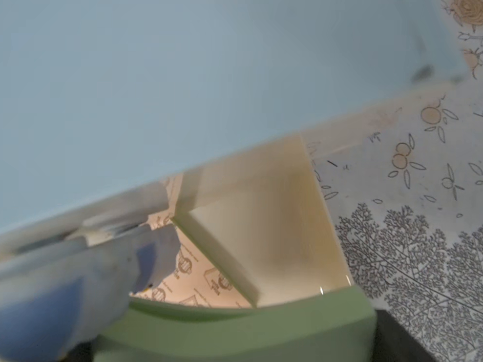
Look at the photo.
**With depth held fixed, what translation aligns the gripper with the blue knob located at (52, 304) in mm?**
Jog 32 millimetres left and 38 millimetres up.

